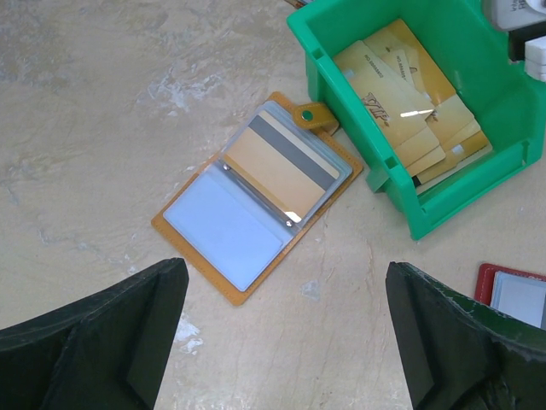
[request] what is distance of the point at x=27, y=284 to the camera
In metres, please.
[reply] It's 0.330 m away.
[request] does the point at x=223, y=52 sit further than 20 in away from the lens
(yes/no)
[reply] No.
